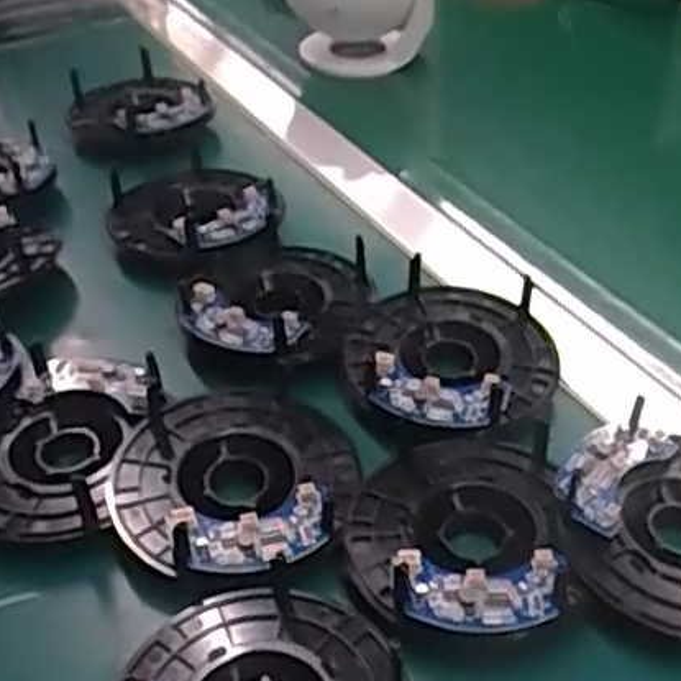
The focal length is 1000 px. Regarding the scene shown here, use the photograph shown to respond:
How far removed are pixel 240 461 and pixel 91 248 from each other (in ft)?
0.70

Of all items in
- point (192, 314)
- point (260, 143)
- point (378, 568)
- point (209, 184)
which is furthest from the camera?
point (260, 143)

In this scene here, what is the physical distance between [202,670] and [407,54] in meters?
0.60

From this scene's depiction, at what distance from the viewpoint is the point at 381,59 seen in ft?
2.72

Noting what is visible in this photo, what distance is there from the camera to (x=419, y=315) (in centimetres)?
50.1

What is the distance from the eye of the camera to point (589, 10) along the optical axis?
1092 mm

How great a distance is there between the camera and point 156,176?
659mm

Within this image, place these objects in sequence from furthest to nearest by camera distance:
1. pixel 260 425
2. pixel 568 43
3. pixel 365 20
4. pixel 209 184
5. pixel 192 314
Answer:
pixel 568 43
pixel 365 20
pixel 209 184
pixel 192 314
pixel 260 425

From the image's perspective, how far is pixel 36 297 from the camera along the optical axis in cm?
53.6

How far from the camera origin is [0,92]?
87.2 cm

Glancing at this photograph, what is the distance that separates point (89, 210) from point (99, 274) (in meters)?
0.06

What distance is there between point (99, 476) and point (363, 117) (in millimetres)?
1061

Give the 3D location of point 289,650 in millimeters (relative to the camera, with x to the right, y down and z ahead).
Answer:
(-18, 109, 351)

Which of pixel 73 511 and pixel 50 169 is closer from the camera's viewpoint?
pixel 73 511

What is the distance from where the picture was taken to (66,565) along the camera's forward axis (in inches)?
15.83

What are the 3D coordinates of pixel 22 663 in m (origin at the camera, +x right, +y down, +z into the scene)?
(-0.120, 0.122, 0.379)

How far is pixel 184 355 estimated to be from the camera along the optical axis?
53.3cm

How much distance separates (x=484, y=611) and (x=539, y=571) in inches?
1.06

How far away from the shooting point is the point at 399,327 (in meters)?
0.50

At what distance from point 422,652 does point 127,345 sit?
0.24 m

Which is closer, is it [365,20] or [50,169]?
[50,169]

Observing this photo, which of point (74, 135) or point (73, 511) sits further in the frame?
point (74, 135)

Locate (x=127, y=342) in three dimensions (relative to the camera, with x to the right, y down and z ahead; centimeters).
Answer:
(-11.1, 0.1, 52.6)
